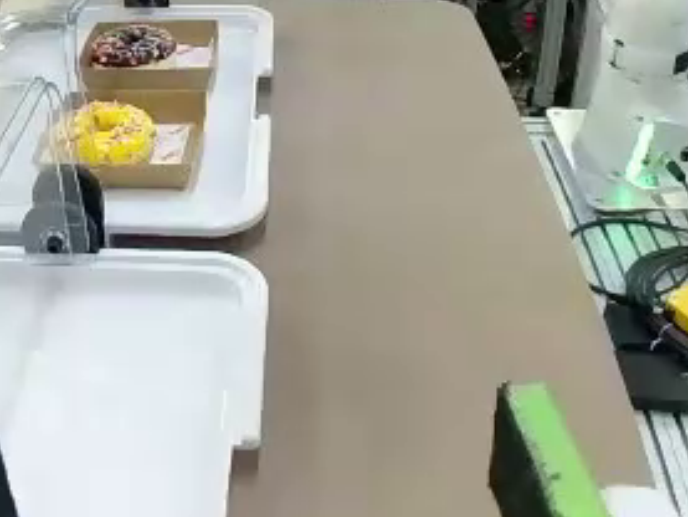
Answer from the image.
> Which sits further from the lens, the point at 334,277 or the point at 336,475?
Of the point at 336,475 and the point at 334,277, the camera is farther from the point at 334,277.
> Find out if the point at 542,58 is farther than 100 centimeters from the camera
yes
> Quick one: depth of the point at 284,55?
From the viewpoint of this photo, the point at 284,55 is 99.0 centimeters away.
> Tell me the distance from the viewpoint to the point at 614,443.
The estimated depth of the point at 614,443 from the camera is 57.0 centimeters.
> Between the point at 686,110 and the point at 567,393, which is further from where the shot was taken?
As for the point at 567,393 and the point at 686,110, the farther away is the point at 686,110.
